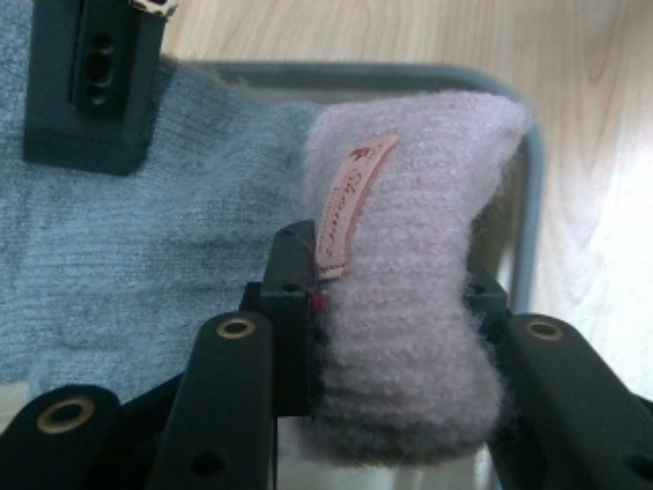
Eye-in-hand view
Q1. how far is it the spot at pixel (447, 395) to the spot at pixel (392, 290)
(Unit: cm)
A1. 1.9 cm

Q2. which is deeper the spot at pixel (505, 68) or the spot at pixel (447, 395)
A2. the spot at pixel (505, 68)

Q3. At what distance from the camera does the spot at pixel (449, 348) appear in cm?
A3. 7.0 cm

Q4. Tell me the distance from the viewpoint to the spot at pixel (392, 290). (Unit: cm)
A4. 7.8 cm

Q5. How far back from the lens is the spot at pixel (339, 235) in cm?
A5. 8.8 cm

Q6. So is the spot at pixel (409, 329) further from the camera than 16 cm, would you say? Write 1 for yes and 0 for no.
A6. 0

